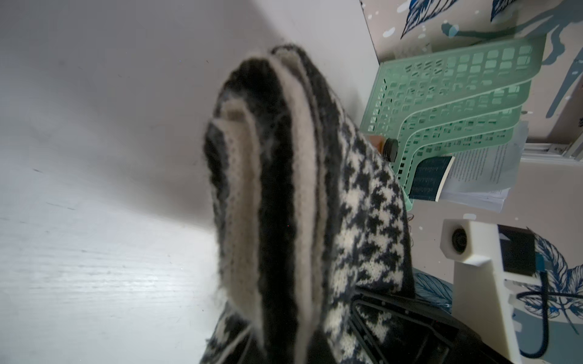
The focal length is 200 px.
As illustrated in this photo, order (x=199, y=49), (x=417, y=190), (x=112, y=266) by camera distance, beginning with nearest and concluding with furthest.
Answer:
1. (x=112, y=266)
2. (x=199, y=49)
3. (x=417, y=190)

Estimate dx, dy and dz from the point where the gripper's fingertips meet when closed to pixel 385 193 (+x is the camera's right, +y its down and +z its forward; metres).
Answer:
(0.060, -0.041, 0.032)

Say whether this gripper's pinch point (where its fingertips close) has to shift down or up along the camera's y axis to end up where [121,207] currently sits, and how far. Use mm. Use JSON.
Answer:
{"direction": "up", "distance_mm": 25}

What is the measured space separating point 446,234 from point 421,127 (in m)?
0.41

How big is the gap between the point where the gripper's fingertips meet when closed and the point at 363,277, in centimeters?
5.7

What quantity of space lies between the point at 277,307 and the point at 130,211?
0.19 metres

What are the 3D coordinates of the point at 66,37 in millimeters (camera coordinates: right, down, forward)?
(-156, -93, 144)

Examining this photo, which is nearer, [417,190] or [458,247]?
[458,247]

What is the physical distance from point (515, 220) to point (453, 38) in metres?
0.51

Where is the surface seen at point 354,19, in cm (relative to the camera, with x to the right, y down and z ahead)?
(13.3, -29.8, 40.9)

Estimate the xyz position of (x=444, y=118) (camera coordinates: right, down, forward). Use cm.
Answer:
(34.9, -12.5, 45.7)

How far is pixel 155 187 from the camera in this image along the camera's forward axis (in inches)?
7.84

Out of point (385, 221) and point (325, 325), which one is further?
point (385, 221)

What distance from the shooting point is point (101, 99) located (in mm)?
161

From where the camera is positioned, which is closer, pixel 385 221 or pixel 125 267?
pixel 385 221

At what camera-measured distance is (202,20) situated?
20.6 centimetres

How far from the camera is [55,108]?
0.476ft

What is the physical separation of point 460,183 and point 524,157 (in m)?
0.28

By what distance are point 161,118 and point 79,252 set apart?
0.407ft

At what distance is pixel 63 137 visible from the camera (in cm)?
15.0

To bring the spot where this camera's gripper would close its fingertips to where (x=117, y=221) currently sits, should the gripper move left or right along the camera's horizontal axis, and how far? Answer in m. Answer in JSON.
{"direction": "left", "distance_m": 0.152}

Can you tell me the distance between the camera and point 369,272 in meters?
0.13

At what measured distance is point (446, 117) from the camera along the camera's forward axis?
454 mm

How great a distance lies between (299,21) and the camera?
298 mm

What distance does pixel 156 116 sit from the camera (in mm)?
190

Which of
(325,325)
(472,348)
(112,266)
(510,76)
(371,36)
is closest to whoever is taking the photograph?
(325,325)
